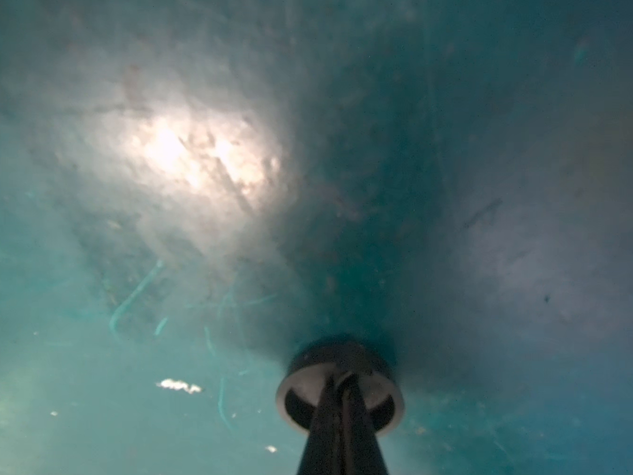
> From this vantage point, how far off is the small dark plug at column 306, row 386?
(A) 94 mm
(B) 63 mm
(A) 94 mm
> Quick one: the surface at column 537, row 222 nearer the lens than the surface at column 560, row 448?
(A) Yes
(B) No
(A) Yes
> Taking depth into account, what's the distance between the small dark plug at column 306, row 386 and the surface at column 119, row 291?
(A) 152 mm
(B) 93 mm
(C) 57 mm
(C) 57 mm
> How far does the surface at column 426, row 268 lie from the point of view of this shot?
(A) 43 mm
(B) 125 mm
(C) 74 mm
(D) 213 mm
(C) 74 mm
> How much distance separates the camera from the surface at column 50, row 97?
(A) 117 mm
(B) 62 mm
(B) 62 mm
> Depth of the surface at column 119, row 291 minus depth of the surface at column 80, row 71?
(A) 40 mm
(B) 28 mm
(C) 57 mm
(B) 28 mm
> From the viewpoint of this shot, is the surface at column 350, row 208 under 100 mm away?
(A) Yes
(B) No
(A) Yes
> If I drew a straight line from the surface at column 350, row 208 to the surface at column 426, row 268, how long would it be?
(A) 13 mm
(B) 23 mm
(B) 23 mm
